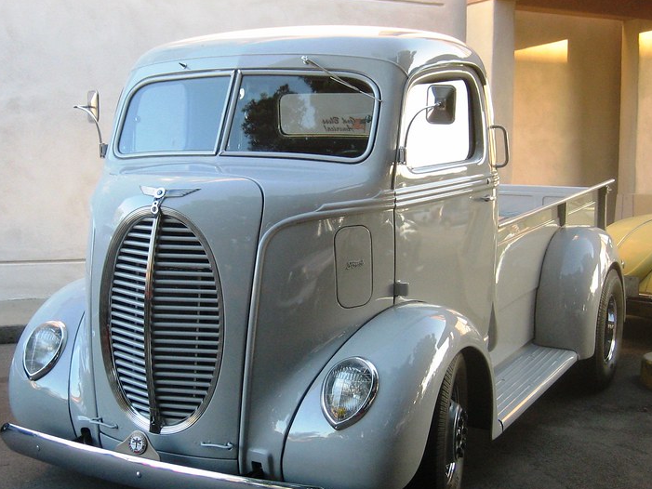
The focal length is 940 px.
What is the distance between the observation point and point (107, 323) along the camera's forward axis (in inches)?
157

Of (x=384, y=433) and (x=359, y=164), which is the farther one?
(x=359, y=164)

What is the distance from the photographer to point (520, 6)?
1147 centimetres

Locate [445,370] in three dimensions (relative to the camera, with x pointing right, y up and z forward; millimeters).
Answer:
(490, -515, 3854)

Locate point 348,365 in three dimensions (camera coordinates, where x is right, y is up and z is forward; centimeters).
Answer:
(9, -48, 369)

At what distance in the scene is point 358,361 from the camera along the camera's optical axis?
12.1 feet

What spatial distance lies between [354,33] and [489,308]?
171 cm

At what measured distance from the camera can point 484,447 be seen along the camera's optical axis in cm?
511

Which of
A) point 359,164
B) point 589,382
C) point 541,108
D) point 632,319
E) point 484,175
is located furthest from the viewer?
point 541,108

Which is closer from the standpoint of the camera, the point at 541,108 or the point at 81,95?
the point at 81,95

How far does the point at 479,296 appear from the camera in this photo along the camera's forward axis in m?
5.07

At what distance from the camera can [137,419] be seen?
12.7ft

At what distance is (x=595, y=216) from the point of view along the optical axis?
714 centimetres

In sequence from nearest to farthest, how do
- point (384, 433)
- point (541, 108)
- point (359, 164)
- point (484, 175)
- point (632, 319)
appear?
point (384, 433) → point (359, 164) → point (484, 175) → point (632, 319) → point (541, 108)

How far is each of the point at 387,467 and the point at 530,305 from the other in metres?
2.76

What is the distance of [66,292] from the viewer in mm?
4708

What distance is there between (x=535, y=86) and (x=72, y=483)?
951 centimetres

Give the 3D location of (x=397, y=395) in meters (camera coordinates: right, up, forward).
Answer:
(0.27, -0.58, 3.59)

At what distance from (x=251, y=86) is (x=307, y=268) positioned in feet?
3.48

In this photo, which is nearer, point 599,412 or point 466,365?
point 466,365

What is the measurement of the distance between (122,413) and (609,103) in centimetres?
1060

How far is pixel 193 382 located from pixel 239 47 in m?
1.68

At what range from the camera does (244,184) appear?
3.80 m
